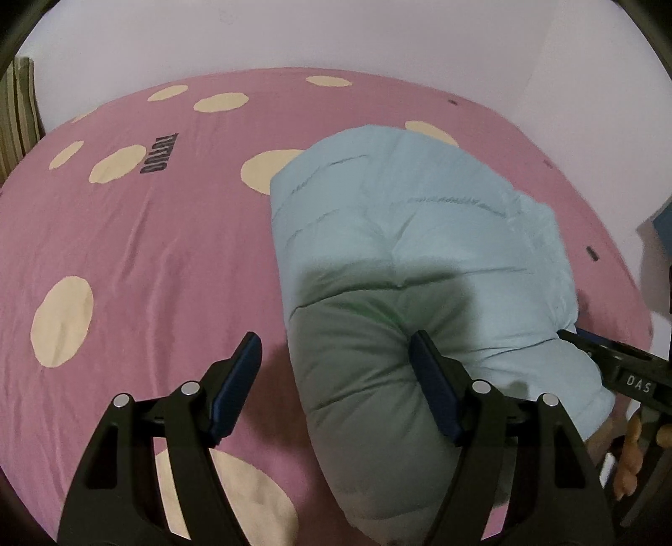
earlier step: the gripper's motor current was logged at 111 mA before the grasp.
Which object, the bedsheet at column 147, row 251 or point column 306, row 69, has more distance to the camera? Point column 306, row 69 sits farther back.
I want to know how far point column 263, row 305 is from the camera. Roughly 18.4 cm.
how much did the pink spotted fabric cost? i can't tell its price from the photo.
how far away is point column 337, row 214 from the camera in this shot It's 12.9 cm away.
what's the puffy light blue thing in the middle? a quilted, padded piece of fabric
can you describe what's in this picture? black gripper fingers with blue pads are around a puffy light blue quilted item on a pink surface with cream spots, and part of a person's hand shows at the right edge.
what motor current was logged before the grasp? it was logged at 111 mA.
